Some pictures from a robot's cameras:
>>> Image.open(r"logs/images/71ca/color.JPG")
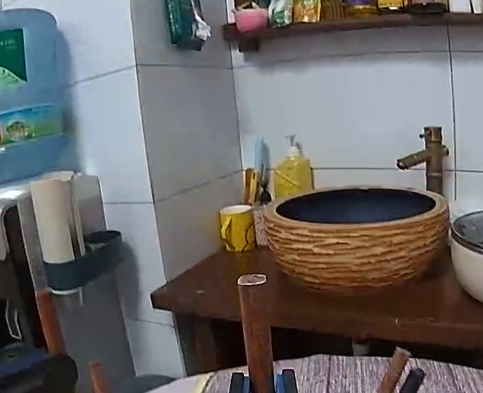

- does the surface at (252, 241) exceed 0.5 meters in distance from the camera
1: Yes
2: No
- 1
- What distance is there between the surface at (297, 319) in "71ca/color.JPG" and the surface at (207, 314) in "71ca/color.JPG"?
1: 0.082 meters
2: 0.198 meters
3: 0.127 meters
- 2
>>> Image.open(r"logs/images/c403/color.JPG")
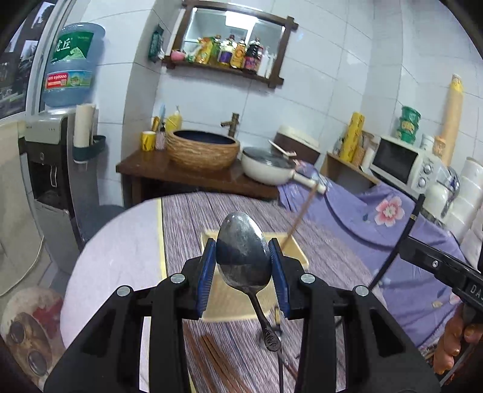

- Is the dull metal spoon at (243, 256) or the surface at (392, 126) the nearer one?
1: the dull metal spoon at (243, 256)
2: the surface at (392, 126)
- 1
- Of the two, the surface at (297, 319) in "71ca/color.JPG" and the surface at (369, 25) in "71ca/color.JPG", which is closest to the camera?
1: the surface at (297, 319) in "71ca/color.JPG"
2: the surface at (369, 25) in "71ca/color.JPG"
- 1
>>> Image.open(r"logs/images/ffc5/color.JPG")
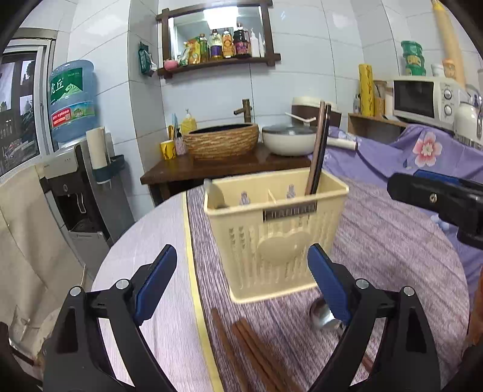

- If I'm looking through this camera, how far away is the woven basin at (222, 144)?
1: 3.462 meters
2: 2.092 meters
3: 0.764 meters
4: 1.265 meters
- 3
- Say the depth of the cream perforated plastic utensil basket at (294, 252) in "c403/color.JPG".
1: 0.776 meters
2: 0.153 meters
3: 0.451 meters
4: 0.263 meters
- 4
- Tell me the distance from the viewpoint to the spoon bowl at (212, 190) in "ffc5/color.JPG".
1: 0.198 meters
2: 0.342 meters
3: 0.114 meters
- 1
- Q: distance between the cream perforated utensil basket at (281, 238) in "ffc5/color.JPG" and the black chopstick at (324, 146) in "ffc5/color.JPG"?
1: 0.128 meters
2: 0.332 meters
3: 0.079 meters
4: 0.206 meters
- 1
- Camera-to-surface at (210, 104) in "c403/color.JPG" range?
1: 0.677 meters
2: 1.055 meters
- 2
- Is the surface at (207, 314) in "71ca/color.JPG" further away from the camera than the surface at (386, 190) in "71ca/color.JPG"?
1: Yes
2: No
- 2
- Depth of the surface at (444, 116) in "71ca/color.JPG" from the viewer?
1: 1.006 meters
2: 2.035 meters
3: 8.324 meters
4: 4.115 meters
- 1
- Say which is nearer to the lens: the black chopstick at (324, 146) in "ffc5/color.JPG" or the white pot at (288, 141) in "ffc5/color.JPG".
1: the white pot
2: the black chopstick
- 2
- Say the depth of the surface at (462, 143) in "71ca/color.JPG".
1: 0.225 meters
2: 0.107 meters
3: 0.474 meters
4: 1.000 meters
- 4
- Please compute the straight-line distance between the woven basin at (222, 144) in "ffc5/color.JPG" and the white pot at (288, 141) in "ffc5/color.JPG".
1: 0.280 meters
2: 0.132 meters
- 1
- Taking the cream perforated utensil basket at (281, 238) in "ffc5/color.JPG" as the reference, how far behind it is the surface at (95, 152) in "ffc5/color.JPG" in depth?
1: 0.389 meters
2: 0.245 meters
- 1
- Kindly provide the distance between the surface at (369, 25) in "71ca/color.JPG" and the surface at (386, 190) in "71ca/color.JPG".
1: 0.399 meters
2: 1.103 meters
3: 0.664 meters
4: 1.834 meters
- 1
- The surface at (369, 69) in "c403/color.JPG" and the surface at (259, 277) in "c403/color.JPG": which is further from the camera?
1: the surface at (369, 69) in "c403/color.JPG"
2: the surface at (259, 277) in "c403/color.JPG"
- 1
